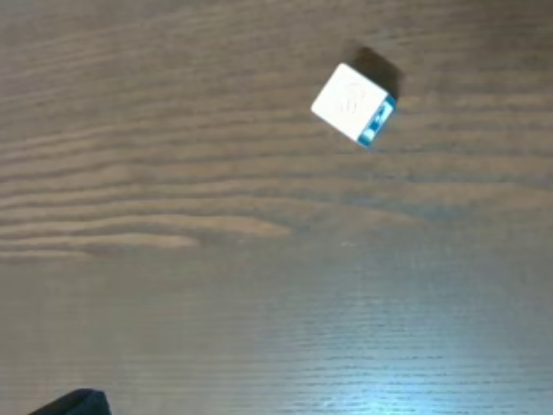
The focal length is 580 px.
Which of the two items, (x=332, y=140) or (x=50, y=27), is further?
(x=50, y=27)

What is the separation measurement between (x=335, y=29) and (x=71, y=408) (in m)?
0.283

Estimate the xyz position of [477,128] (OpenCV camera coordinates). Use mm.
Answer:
(109, -43, 300)

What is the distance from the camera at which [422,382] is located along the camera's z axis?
308 millimetres

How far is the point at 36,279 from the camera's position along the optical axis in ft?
1.325

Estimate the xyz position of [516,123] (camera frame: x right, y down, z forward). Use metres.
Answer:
(0.128, -0.045, 0.293)

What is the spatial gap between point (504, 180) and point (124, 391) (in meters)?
0.265

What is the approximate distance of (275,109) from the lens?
34.4 cm

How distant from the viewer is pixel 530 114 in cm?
29.0

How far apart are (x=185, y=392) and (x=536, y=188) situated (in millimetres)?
239

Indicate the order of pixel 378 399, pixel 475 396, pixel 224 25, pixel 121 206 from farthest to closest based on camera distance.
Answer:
1. pixel 121 206
2. pixel 224 25
3. pixel 378 399
4. pixel 475 396

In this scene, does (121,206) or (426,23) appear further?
(121,206)

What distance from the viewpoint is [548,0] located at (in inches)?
11.34

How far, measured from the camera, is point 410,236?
1.026ft

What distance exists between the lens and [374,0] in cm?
32.3

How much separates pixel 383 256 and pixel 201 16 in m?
0.183

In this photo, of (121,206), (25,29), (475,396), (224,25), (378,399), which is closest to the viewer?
(475,396)

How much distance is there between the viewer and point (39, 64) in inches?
15.98

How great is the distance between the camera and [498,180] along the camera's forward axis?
295mm

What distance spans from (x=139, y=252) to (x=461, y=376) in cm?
20.9

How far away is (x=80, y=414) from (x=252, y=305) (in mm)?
257

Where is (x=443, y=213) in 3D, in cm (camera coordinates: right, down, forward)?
(9.2, 0.3, 30.6)

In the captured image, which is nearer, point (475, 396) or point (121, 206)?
point (475, 396)
